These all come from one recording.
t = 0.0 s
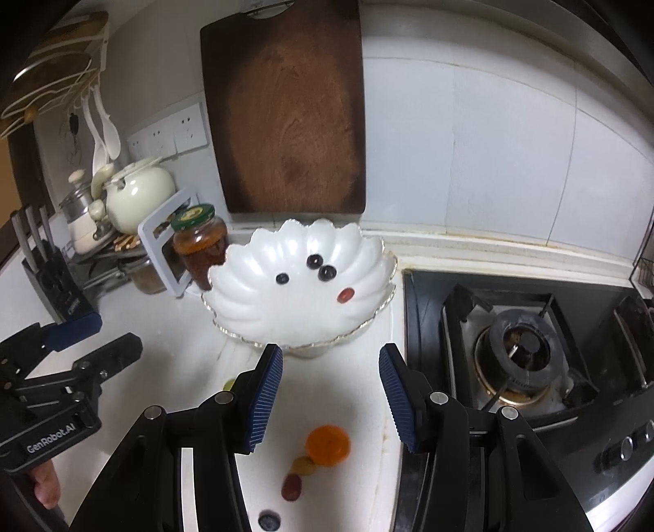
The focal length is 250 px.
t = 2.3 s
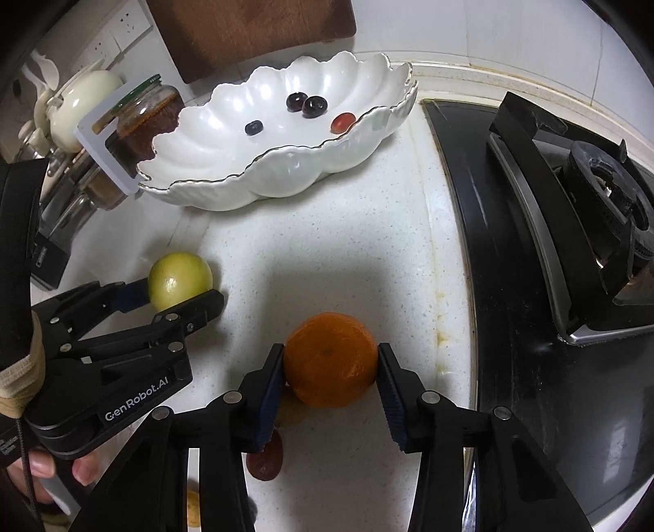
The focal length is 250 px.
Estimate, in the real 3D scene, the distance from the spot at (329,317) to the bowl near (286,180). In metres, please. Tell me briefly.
I get 0.089 meters.
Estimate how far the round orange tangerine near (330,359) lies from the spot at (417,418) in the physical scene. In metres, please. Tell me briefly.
Looks like 0.043 meters.
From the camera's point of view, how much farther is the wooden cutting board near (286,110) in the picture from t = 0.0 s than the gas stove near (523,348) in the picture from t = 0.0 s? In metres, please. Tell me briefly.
0.088 meters more distance.
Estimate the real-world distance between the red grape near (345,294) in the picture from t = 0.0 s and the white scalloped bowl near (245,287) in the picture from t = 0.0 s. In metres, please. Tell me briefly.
approx 0.170 meters
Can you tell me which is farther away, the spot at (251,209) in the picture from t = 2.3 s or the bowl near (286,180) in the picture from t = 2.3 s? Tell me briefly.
The spot at (251,209) in the picture from t = 2.3 s is further away.
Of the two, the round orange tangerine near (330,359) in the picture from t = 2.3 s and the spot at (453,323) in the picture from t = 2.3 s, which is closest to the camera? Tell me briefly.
Looks like the round orange tangerine near (330,359) in the picture from t = 2.3 s.
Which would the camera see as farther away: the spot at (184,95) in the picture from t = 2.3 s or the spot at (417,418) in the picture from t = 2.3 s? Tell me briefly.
The spot at (184,95) in the picture from t = 2.3 s is farther.
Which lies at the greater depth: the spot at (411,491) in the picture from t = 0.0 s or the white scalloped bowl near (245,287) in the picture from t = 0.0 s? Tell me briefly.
The white scalloped bowl near (245,287) in the picture from t = 0.0 s is more distant.
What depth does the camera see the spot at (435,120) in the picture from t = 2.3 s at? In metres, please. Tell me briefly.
0.214 meters or so.
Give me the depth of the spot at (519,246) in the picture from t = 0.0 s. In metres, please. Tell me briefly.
I'd estimate 0.402 meters.
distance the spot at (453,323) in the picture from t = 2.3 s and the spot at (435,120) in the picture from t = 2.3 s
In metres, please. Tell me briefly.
About 0.219 meters apart.
